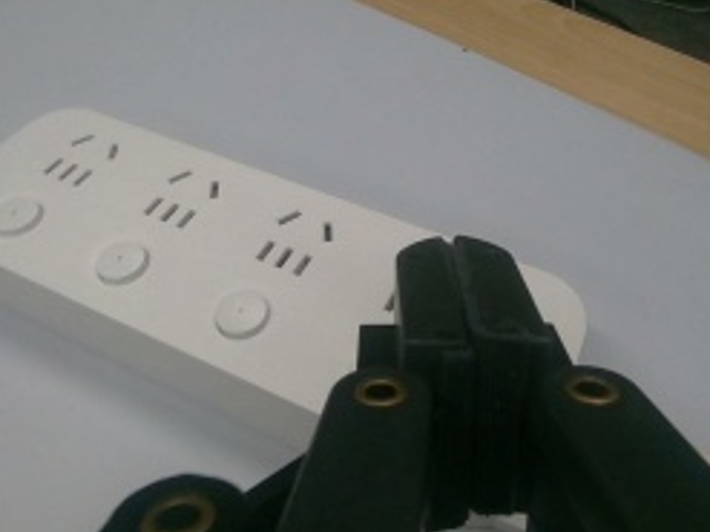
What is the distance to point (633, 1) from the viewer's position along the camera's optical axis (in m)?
1.48

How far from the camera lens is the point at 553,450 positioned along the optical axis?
69mm

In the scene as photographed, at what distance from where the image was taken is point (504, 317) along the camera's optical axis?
0.266 feet

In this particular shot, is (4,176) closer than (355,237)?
No

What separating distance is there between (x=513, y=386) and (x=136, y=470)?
13.6 cm

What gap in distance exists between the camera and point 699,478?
58 millimetres

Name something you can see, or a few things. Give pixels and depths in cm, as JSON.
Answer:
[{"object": "white four-socket plastic power strip", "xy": [188, 274], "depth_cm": 17.9}]

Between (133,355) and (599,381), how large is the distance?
14.7cm

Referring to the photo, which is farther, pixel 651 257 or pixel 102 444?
pixel 651 257

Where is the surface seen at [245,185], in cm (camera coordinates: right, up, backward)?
(-3.5, 2.6, -20.0)

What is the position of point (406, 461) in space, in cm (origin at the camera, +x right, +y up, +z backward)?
(0.5, -1.9, -6.2)

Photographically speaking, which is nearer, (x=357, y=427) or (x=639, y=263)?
(x=357, y=427)

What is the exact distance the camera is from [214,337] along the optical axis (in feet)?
0.55

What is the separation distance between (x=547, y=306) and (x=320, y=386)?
0.07m

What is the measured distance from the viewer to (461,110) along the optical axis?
0.876ft

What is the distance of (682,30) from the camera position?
1404 millimetres

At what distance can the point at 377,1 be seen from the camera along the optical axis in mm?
359

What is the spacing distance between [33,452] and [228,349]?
0.226ft
